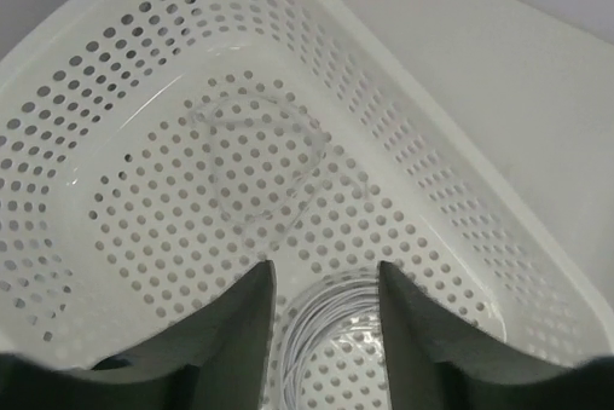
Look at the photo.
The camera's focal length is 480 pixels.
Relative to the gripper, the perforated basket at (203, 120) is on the left.
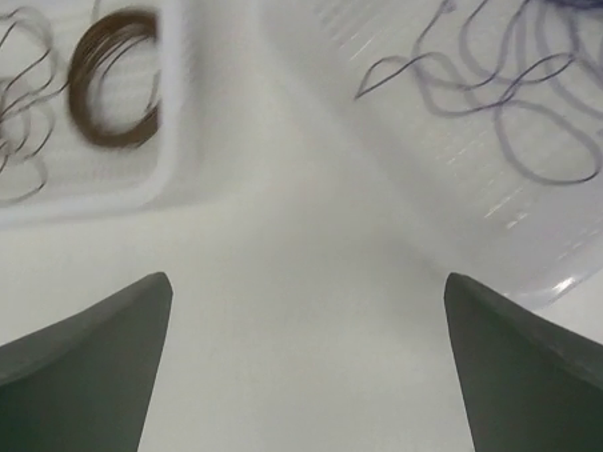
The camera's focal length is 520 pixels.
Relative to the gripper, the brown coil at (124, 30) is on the left.
